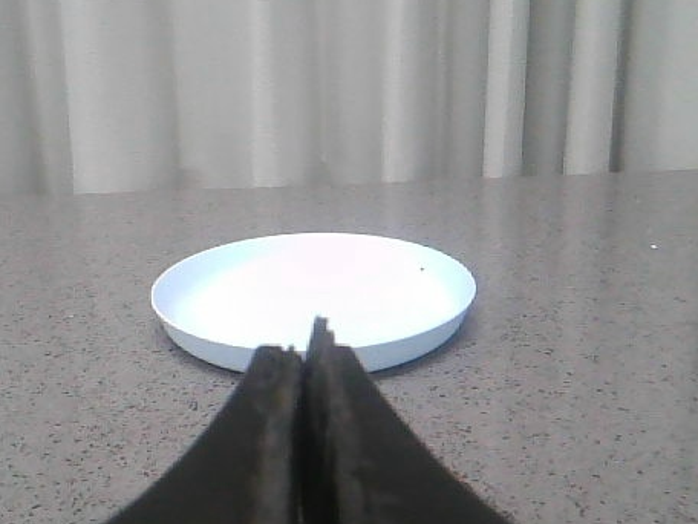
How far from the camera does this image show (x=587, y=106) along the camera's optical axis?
765 millimetres

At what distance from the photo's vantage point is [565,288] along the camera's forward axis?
0.478 m

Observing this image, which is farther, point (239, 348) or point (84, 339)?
point (84, 339)

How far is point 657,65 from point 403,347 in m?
0.553

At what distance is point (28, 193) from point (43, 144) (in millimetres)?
53

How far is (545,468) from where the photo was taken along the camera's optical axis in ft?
0.978

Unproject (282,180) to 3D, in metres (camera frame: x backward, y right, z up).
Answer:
(-0.753, -0.067, 0.083)

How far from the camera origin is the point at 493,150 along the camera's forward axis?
2.509ft

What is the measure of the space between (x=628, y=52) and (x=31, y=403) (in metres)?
0.668

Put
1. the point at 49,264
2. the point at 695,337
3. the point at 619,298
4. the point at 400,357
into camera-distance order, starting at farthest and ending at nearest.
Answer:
1. the point at 49,264
2. the point at 619,298
3. the point at 695,337
4. the point at 400,357

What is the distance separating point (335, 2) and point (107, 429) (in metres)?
0.514

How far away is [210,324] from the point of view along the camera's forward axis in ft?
1.399

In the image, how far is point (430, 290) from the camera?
1.518 ft

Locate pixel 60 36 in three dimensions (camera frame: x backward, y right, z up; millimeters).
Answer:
(-694, -274, 214)

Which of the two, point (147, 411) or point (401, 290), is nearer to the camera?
point (147, 411)

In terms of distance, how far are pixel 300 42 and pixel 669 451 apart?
1.731 feet

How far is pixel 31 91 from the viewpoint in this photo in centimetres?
72.2

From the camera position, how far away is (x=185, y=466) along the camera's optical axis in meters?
0.082

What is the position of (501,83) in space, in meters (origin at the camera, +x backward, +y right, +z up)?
(-0.742, 0.149, 0.175)

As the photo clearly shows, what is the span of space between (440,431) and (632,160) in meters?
0.579

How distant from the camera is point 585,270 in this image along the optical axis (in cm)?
50.8

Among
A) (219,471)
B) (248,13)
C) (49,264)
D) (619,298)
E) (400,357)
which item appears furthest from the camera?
(248,13)

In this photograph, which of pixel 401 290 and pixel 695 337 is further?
pixel 401 290
